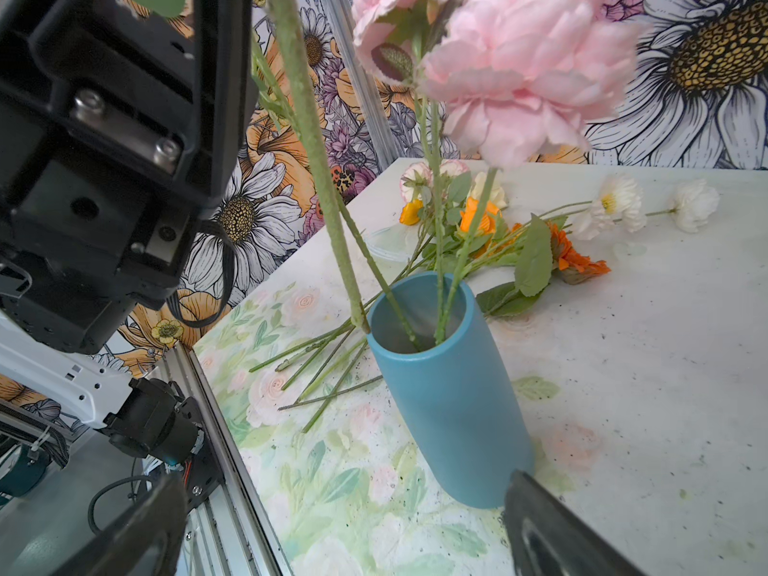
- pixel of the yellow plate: No yellow plate in view
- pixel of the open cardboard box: Not in frame
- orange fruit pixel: Orange fruit not found
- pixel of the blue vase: (446, 390)
